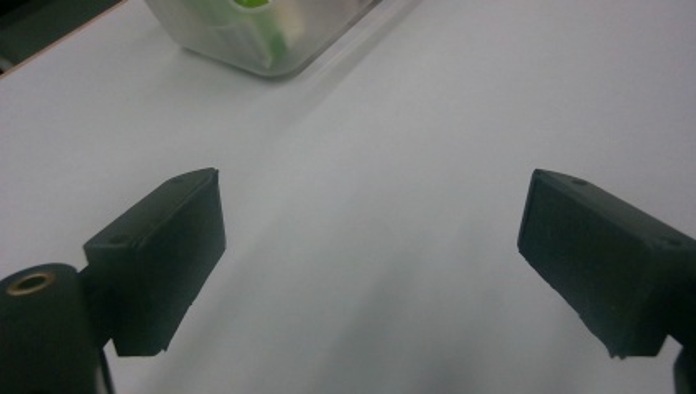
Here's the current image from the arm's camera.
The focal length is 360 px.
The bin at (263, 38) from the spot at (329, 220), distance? 12.2 cm.
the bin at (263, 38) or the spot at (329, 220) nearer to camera The spot at (329, 220).
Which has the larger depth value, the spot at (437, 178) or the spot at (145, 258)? The spot at (437, 178).
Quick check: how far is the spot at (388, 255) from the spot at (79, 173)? 19.9 cm.
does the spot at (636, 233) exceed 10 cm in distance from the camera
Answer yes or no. No.
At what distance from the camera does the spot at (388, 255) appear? 15.1 cm.
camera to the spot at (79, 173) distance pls 21.9 cm.
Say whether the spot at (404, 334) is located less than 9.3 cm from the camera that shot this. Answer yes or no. No.
